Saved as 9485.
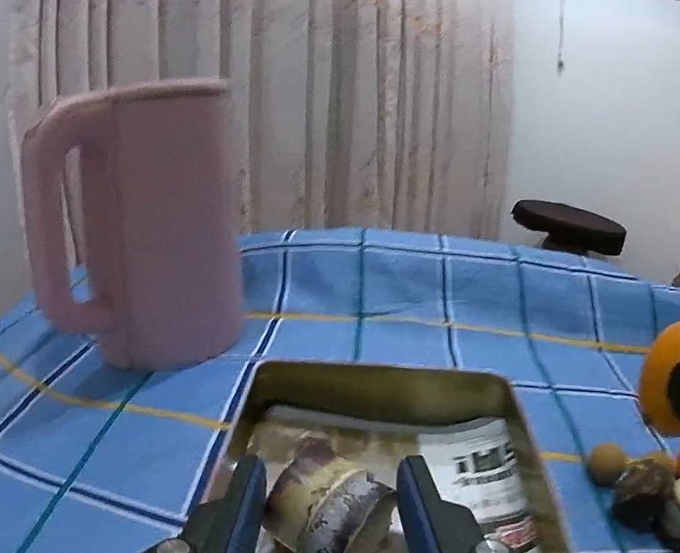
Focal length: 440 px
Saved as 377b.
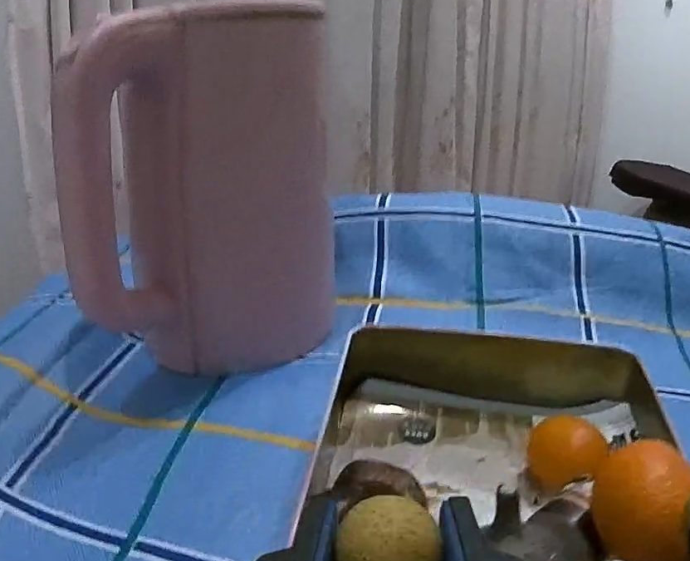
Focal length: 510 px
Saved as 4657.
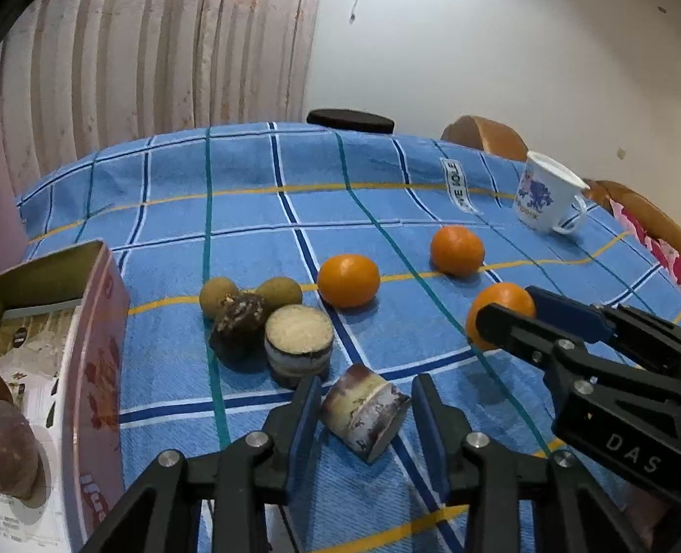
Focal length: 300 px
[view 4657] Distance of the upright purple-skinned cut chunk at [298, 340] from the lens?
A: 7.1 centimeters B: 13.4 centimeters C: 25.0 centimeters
B
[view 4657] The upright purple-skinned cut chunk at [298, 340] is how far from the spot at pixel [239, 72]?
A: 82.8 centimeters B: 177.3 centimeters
B
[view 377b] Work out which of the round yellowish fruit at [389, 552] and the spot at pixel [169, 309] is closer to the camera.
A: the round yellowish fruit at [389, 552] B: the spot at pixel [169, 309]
A
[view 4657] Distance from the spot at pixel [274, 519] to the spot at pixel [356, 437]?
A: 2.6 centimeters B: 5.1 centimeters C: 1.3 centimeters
B
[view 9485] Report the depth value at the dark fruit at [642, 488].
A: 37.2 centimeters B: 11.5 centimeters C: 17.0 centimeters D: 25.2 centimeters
C
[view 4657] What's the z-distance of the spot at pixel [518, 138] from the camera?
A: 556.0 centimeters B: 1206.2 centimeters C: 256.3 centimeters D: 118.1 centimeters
D
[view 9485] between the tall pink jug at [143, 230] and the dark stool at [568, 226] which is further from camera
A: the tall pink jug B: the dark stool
B
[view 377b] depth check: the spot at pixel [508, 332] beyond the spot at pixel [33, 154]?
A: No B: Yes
A
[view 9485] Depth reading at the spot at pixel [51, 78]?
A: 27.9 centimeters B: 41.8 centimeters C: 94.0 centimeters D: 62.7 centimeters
D
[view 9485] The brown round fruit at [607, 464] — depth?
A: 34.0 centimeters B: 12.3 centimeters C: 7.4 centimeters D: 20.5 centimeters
D
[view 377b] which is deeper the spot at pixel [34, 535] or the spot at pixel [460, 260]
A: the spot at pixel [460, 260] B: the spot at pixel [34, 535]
A
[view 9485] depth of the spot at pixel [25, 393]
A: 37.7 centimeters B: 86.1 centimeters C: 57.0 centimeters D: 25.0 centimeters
D
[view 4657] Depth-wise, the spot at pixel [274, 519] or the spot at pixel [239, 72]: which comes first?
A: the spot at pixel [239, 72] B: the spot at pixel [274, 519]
B
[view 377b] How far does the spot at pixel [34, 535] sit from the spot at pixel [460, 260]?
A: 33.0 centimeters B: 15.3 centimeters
A
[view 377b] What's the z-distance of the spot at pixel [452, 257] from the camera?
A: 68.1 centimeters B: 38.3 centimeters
B
